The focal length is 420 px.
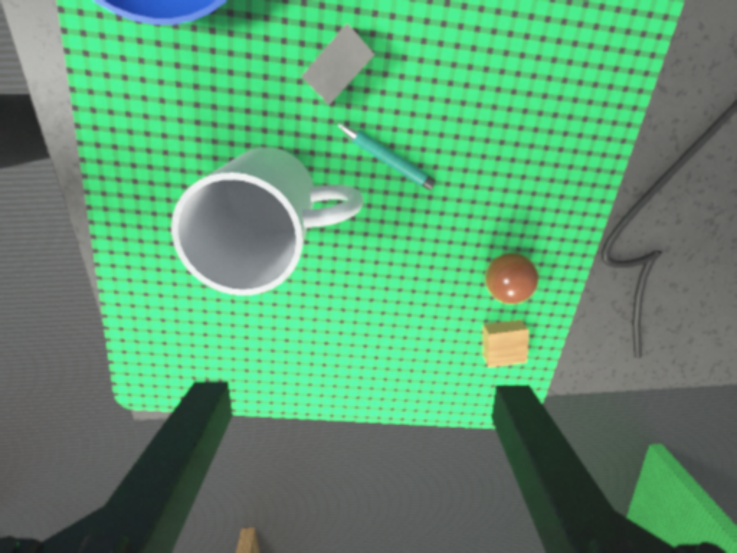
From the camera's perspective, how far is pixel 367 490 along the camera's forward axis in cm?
143.7

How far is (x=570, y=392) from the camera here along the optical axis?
1.415ft

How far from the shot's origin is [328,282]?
0.366 meters

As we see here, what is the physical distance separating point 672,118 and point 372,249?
0.840 ft

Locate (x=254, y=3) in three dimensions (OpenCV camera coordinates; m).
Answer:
(-0.077, -0.182, 0.282)

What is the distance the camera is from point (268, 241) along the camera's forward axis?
323 mm

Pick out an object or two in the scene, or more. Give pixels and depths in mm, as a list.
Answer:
- block [337,64]: 272 mm
- pen [389,157]: 317 mm
- ball [511,278]: 330 mm
- mug [252,222]: 337 mm

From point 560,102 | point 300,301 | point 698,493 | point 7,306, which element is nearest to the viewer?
point 560,102

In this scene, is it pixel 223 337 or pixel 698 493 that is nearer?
pixel 223 337

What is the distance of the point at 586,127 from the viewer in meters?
0.326

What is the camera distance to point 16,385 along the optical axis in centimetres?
119.0

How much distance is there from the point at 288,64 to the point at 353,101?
0.052 m

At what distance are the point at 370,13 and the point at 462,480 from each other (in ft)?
4.876

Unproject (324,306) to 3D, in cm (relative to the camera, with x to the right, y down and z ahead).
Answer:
(-3.9, 2.6, 37.5)

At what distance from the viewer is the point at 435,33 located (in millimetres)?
295

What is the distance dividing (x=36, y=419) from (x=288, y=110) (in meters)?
1.418

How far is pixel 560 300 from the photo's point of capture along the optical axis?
1.269ft

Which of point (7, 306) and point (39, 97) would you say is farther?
point (7, 306)
